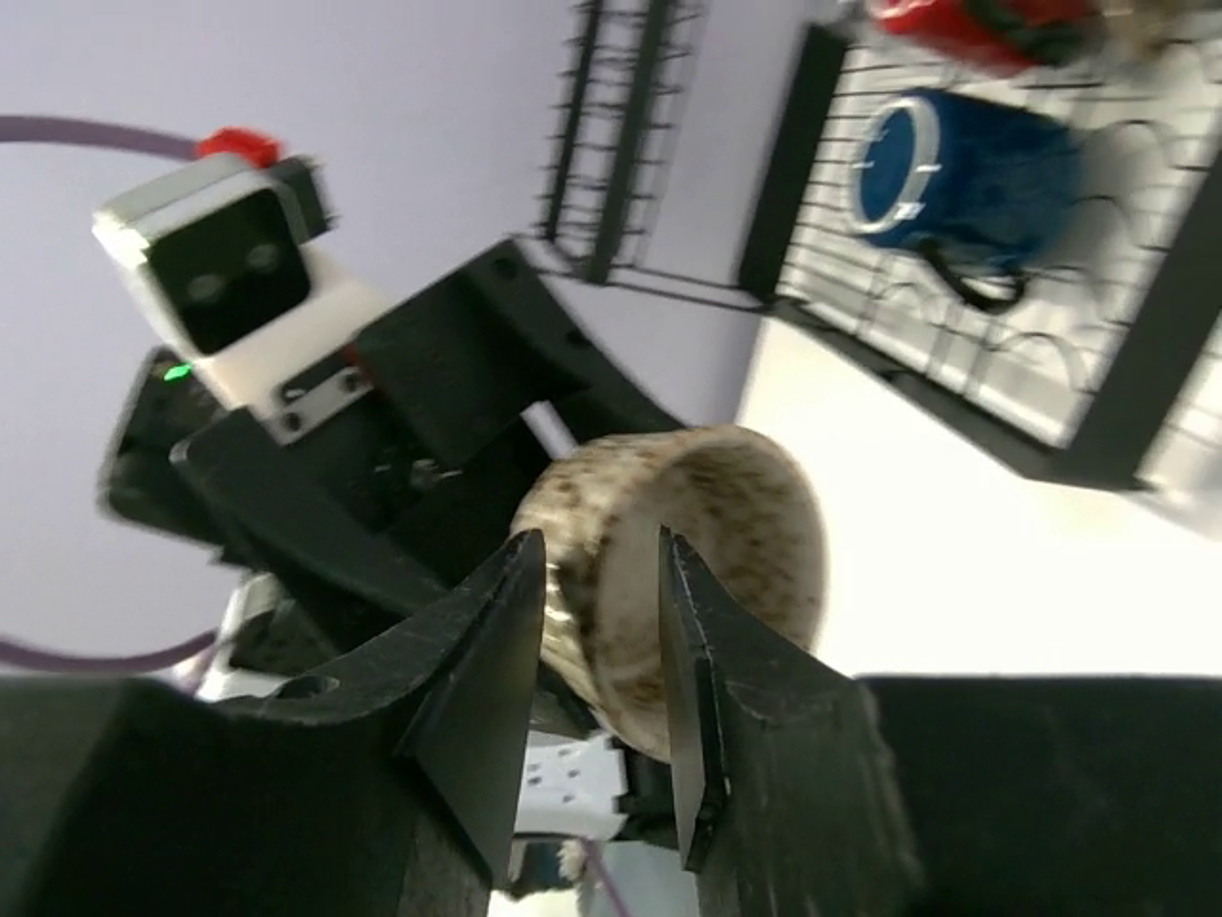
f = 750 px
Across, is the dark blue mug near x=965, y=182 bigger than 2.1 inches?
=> yes
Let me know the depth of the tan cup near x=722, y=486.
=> Its depth is about 7.2 inches.
